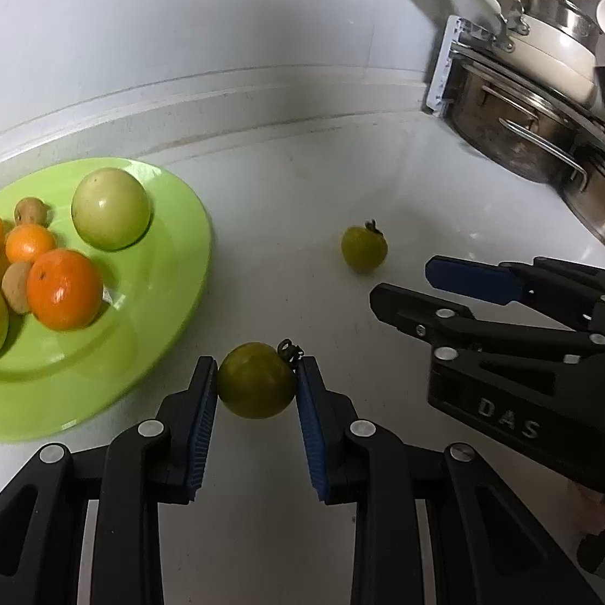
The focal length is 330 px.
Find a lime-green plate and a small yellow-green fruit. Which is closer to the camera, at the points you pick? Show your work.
Lime-green plate: pixel (162, 271), depth ~ 17.3 cm
Small yellow-green fruit: pixel (255, 393), depth ~ 10.6 cm
Compare the depths: 10.6 < 17.3
Answer: small yellow-green fruit
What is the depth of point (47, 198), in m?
0.218
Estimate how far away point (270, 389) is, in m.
0.107
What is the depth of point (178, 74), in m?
0.252
